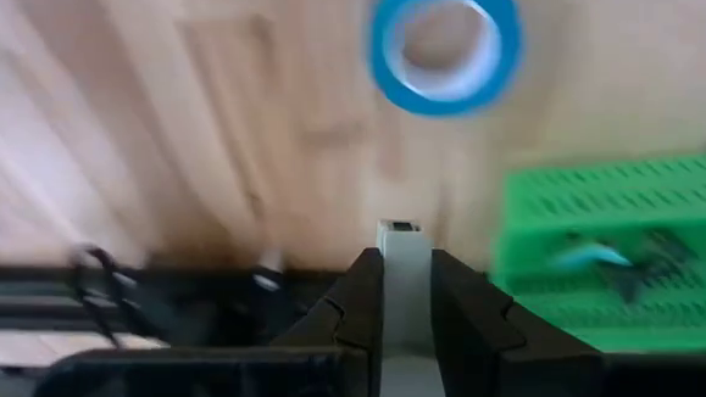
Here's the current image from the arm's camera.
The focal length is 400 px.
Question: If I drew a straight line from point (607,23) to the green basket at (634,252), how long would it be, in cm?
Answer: 14.2 cm.

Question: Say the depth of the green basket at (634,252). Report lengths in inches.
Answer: 9.1 in.

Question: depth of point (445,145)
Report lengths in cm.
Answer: 21.4 cm.

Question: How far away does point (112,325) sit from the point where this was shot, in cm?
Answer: 33.7 cm.

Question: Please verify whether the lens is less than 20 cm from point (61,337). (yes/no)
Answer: No.

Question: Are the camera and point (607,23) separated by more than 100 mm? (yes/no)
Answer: Yes.

